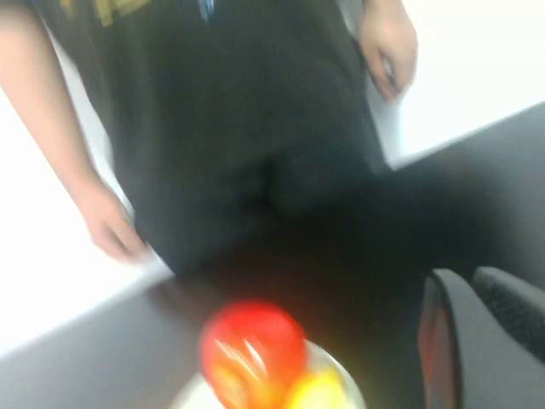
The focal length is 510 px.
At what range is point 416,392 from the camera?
1.446ft
